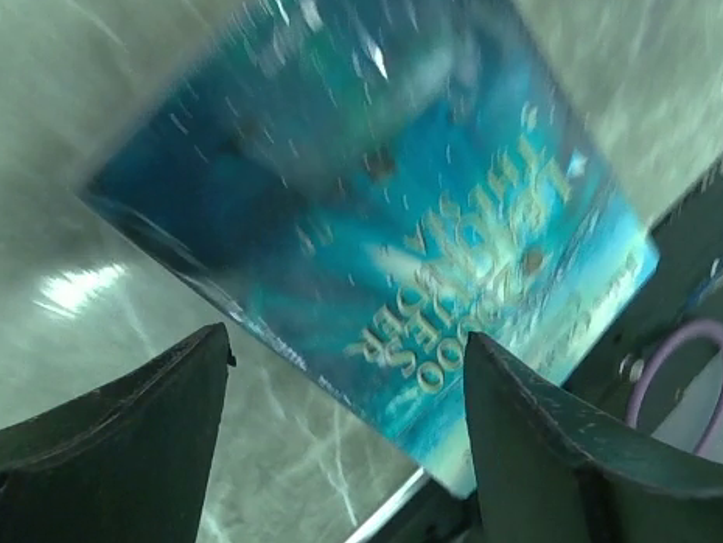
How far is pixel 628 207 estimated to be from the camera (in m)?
0.27

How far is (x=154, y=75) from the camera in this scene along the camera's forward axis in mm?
193

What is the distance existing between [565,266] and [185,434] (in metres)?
0.20

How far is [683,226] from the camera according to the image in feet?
1.10

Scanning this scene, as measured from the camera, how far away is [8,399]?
0.669 ft

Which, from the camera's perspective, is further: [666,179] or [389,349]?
[666,179]

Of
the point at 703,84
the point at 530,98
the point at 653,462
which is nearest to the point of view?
the point at 653,462

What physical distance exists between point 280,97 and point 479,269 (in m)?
0.11

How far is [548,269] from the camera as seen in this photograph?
26.1 centimetres

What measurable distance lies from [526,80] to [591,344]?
140mm

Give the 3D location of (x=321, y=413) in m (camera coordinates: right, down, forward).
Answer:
(-0.017, 0.061, 0.263)

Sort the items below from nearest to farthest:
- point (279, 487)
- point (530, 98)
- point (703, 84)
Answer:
point (530, 98), point (279, 487), point (703, 84)

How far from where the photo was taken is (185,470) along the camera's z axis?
0.12 meters

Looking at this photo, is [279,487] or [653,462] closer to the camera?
[653,462]

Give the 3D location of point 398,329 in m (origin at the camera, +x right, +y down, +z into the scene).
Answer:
(0.014, 0.022, 0.235)

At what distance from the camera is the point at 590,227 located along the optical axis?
0.26 meters

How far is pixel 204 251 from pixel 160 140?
0.04m

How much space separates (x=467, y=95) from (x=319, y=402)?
0.14 m

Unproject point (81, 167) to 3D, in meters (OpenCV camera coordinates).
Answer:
(-0.088, -0.033, 0.192)

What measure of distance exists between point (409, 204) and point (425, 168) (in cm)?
1.4

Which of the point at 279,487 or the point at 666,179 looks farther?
the point at 666,179

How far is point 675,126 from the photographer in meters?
0.31

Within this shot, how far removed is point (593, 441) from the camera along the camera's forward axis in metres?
0.08
